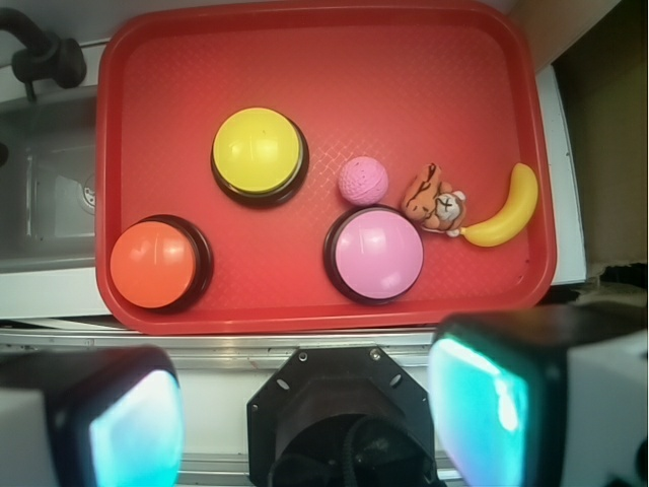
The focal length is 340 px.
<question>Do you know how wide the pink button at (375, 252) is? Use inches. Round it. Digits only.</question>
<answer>3</answer>
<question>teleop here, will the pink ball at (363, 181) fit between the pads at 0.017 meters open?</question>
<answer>No.</answer>
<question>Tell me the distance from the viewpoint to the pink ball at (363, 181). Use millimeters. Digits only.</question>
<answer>267</answer>
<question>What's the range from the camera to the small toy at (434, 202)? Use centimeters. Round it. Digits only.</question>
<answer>27</answer>
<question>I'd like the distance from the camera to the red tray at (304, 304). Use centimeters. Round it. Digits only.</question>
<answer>30</answer>
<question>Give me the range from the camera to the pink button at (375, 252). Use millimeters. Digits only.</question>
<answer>267</answer>
